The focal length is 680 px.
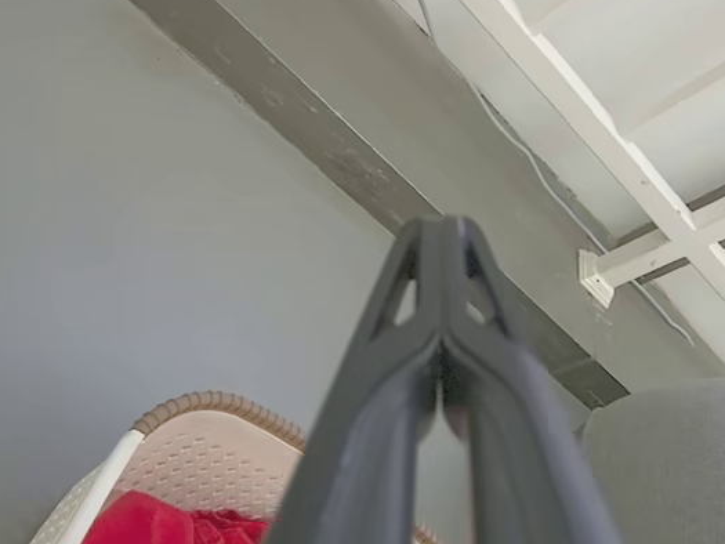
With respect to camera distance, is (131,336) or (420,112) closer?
(131,336)

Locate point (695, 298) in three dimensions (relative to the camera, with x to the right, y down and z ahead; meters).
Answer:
(0.624, 0.052, 1.236)

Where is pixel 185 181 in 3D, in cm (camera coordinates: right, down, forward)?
(-16.8, -8.8, 65.8)

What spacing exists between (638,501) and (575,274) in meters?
0.412

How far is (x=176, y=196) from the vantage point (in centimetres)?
64.3

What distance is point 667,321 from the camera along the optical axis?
1.177m

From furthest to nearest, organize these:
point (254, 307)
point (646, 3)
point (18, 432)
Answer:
point (646, 3), point (254, 307), point (18, 432)

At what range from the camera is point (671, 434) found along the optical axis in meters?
0.675

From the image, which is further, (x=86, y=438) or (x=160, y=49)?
(x=160, y=49)

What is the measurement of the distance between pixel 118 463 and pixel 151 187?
32.4 cm

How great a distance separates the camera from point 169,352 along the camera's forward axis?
1.891 feet

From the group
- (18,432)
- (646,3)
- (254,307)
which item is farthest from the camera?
(646,3)

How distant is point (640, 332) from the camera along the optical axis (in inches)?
42.56

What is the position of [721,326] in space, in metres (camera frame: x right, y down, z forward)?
(0.689, 0.106, 1.265)

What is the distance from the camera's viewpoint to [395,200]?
2.662ft

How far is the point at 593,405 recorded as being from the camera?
3.285 ft

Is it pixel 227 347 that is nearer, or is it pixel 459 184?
pixel 227 347

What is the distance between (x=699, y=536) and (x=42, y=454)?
53.0 cm

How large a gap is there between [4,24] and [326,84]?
31.7 cm

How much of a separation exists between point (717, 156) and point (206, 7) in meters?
0.852

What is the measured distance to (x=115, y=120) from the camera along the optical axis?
2.068 feet

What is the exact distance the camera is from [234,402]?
1.411 ft

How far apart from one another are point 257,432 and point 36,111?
339 millimetres
